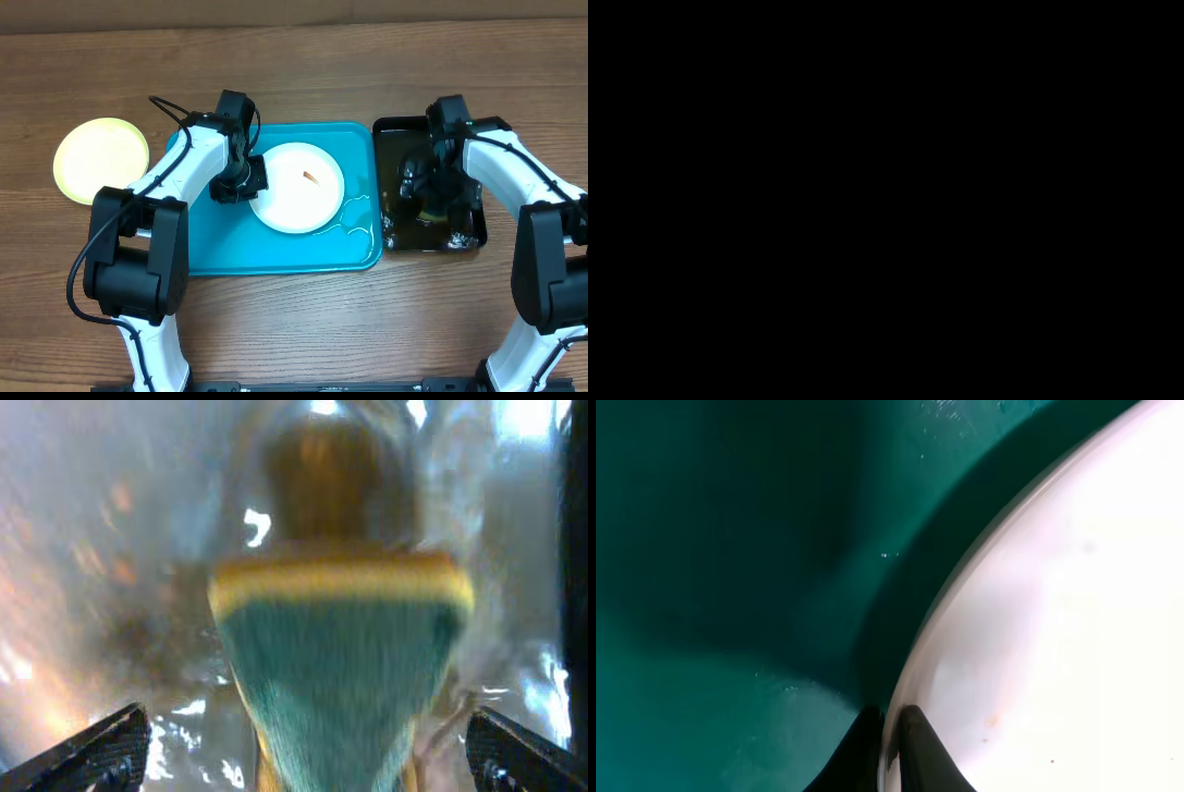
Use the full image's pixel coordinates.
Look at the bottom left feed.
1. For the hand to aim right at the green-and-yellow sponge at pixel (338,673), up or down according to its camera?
Move the hand up.
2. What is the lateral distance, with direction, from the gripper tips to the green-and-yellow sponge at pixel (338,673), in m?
Something like 0.007 meters right.
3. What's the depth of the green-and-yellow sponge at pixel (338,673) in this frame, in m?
0.073 meters from the camera.
